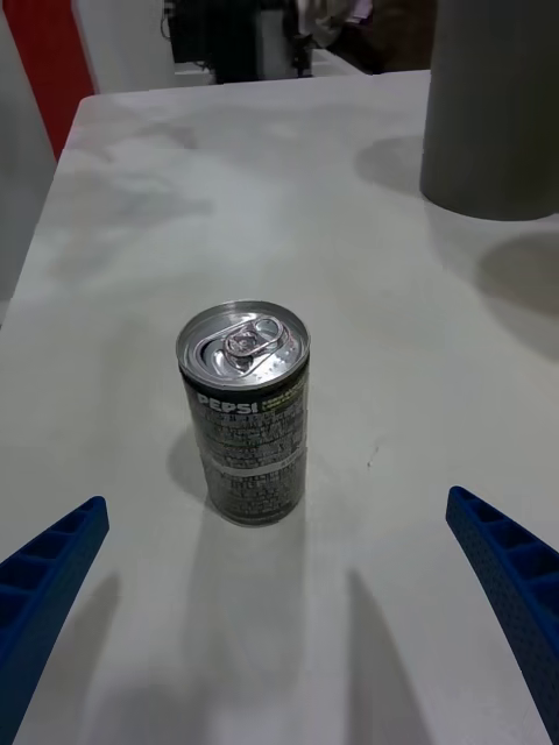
From the image, the width of the can at pixel (245, 430) is estimated at 48 mm.
The depth of the can at pixel (245, 430) is 175 mm.
